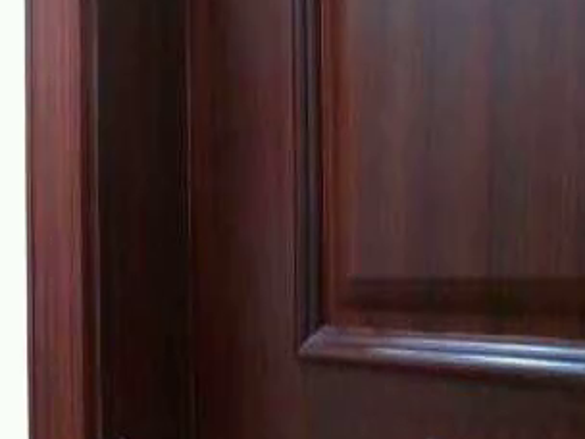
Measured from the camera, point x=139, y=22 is 51.1 centimetres away.
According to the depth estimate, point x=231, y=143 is 51.5 centimetres from the camera.
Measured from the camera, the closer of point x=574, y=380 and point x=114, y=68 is point x=574, y=380.
